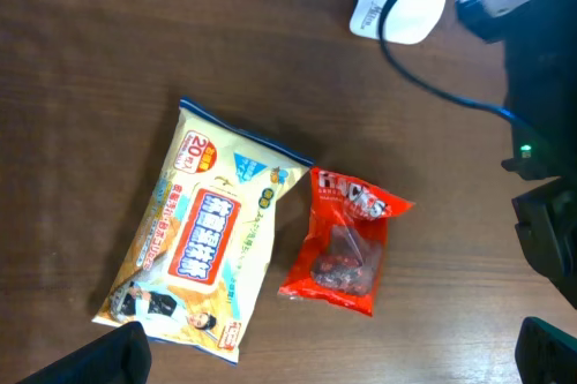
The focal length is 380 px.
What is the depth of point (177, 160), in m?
0.340
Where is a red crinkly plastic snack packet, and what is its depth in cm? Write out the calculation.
Location: (336, 271)
Endpoints: (331, 303), (363, 181)
Apparent size = √((363 - 331)² + (303 - 181)²) = 126 px
True size ≈ 12.4 cm
Depth = focal length · true size / apparent size = 380 · 12.4 / 126 = 37.4 cm
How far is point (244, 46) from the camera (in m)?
0.391
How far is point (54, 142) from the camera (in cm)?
34.7
